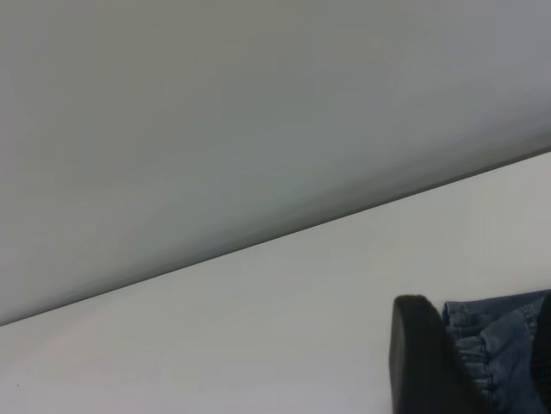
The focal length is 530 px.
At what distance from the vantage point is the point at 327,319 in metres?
0.430

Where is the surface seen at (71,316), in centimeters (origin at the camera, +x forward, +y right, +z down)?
(53.2, -21.0, 10.4)

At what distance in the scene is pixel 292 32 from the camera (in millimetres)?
372

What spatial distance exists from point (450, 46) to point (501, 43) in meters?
0.044

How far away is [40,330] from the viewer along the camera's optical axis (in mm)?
532

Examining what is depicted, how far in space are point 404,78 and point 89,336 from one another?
372mm

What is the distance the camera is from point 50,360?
507 mm

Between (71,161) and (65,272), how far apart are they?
15.9cm

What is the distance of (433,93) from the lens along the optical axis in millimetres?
443

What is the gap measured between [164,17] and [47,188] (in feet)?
0.617

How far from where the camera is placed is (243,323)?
454 millimetres

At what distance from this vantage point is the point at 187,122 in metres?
0.416

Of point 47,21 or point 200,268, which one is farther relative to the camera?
point 200,268

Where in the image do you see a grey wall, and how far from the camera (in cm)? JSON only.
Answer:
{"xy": [259, 103], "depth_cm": 41.5}

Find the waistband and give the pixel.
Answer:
(482, 345)

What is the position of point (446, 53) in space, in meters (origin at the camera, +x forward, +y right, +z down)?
(0.414, 0.128, -0.124)

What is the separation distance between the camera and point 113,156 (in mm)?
432

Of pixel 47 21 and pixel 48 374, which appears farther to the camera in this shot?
pixel 48 374
